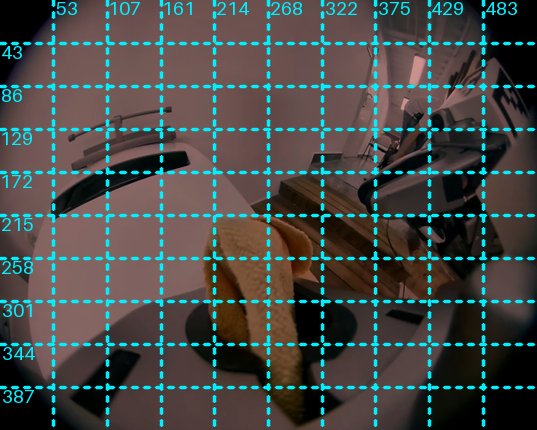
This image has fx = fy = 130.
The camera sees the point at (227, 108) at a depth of thirty-nine centimetres.
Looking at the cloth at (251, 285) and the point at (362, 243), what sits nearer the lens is the cloth at (251, 285).
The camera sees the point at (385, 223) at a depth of seventy-four centimetres.
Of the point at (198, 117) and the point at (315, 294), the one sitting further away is the point at (198, 117).
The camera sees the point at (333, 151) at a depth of one hundred twenty-five centimetres.
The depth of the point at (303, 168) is one hundred one centimetres.
